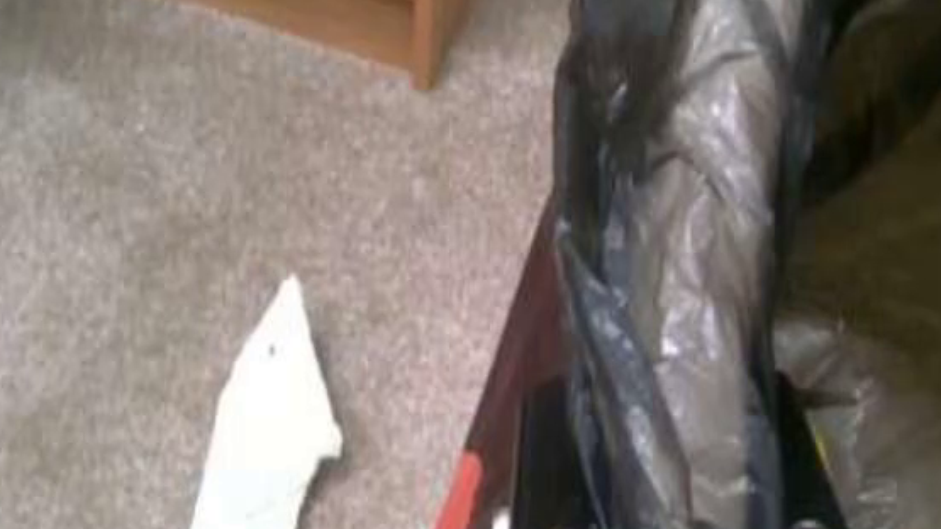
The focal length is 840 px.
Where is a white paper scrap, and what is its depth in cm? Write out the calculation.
Pixel: (261, 431)
Edge pixels: (216, 412), (343, 442)
Size in the image = √((343 - 216)² + (442 - 412)²) = 130 px
Physical size ≈ 6.9 cm
Distance = focal length · physical size / size in the image = 840 · 6.9 / 130 = 44.6 cm
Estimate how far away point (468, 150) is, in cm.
62.6
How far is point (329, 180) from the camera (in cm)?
58.9
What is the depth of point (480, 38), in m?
0.699
